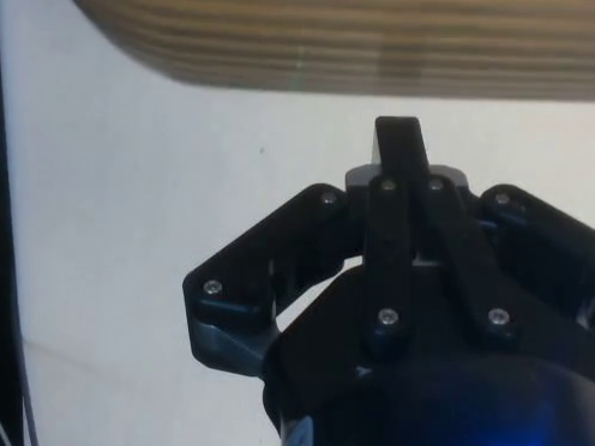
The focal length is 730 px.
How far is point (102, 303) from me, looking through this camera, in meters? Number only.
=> 0.618
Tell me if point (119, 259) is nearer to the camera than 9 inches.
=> no
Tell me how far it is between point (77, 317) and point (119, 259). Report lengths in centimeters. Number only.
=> 8.2
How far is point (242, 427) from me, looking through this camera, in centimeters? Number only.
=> 71.2
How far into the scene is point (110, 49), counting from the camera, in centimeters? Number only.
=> 48.0
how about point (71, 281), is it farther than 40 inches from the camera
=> no
